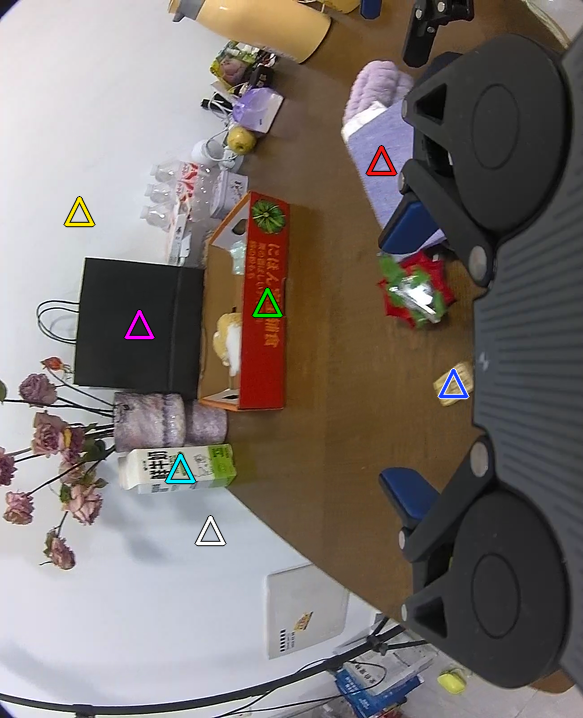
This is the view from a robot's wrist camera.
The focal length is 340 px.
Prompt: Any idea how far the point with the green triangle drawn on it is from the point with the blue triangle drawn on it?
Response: The distance is about 30.2 centimetres.

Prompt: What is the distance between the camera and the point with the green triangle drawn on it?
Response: It's about 46.7 centimetres away.

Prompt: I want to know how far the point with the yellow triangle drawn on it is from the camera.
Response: I'd say 61.1 centimetres.

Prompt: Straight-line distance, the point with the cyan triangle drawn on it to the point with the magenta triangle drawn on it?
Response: Just about 29.0 centimetres.

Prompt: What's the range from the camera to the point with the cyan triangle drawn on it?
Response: Around 59.4 centimetres.

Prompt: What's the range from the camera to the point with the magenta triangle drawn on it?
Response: About 60.3 centimetres.

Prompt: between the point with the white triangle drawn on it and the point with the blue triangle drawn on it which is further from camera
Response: I'd go with the point with the white triangle drawn on it.

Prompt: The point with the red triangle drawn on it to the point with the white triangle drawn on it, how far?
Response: Approximately 86.9 centimetres.

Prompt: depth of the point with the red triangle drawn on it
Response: That's 25.6 centimetres.

